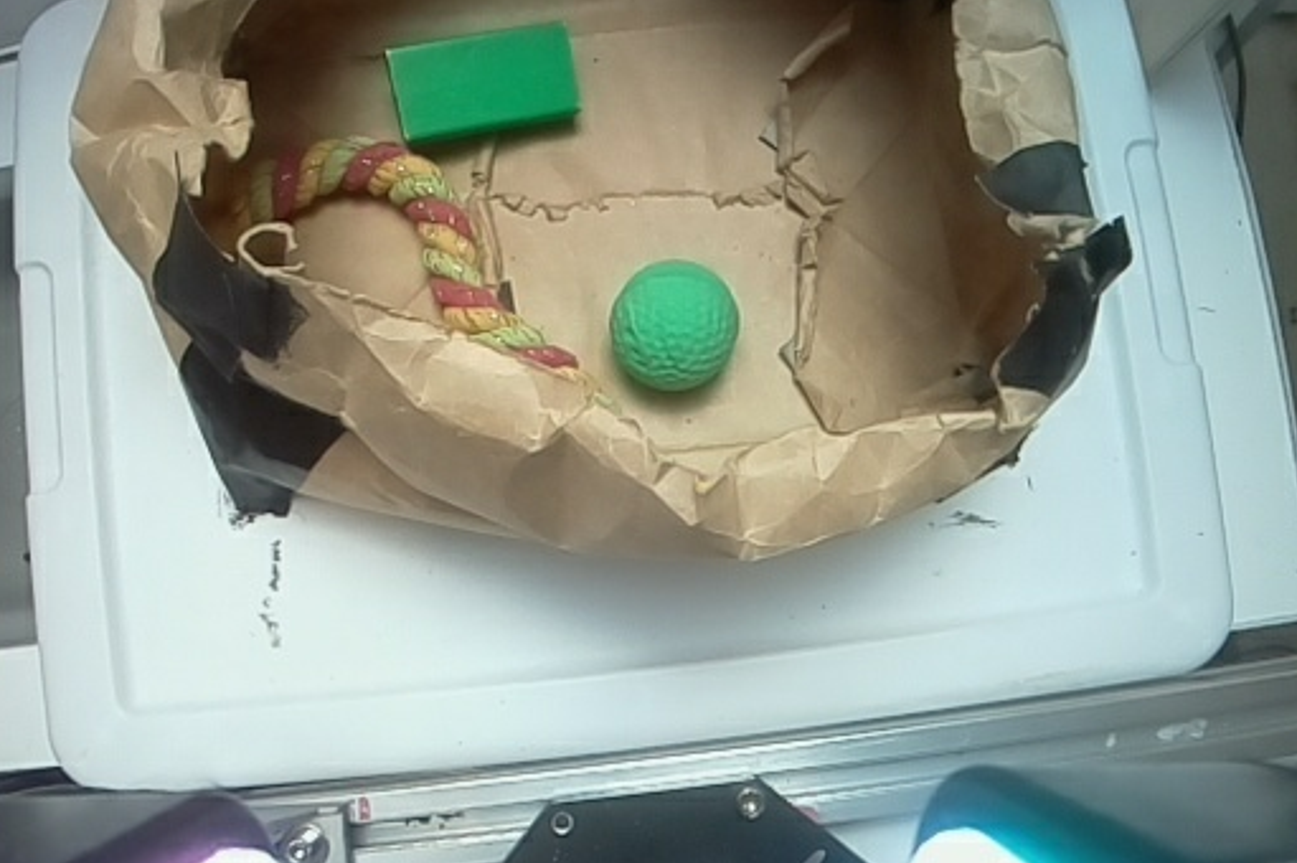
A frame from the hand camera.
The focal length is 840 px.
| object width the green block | 1.4 in |
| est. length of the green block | 2.5 in |
